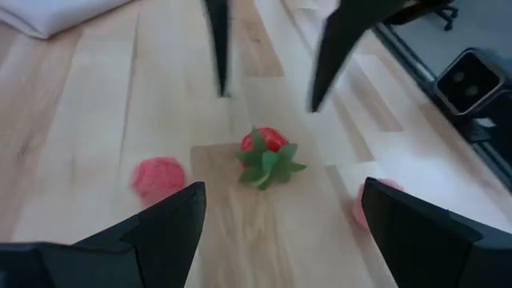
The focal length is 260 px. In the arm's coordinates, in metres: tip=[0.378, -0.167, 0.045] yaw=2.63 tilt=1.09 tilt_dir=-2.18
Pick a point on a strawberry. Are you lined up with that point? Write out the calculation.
Strawberry: pixel (266, 156)
Spot straight below the gripper: (261, 238)
Offset right in the image ≈ -0.003 m
Offset up in the image ≈ 0.035 m
Image right, in the arm's axes = (cos(yaw), sin(yaw)) = (cos(2.63), sin(2.63)) = (-0.872, 0.490)
Image up, in the arm's axes = (-sin(yaw), cos(yaw)) = (-0.490, -0.872)
Move = offset right · image right + offset up · image up = -0.003 · (-0.872, 0.490) + 0.035 · (-0.490, -0.872) = (-0.015, -0.032) m
Goal = tip + move = (0.378, -0.167) + (-0.015, -0.032) = (0.363, -0.199) m
Distance to move = √((-0.015)² + (-0.032)²) = 0.035 m
Lined up (within 0.02 m)? 0.035 ≥ 0.02, so no
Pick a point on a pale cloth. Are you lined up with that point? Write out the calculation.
Pale cloth: pixel (40, 17)
Spot straight below the gripper: (261, 238)
Offset right in the image ≈ -0.192 m
Offset up in the image ≈ 0.167 m
Image right, in the arm's axes = (cos(yaw), sin(yaw)) = (cos(2.63), sin(2.63)) = (-0.872, 0.490)
Image up, in the arm's axes = (-sin(yaw), cos(yaw)) = (-0.490, -0.872)
Move = offset right · image right + offset up · image up = -0.192 · (-0.872, 0.490) + 0.167 · (-0.490, -0.872) = (0.086, -0.240) m
Goal = tip + move = (0.378, -0.167) + (0.086, -0.240) = (0.464, -0.407) m
Distance to move = √(0.086² + (-0.240)²) = 0.255 m
Lined up (within 0.02 m)? 0.255 ≥ 0.02, so no
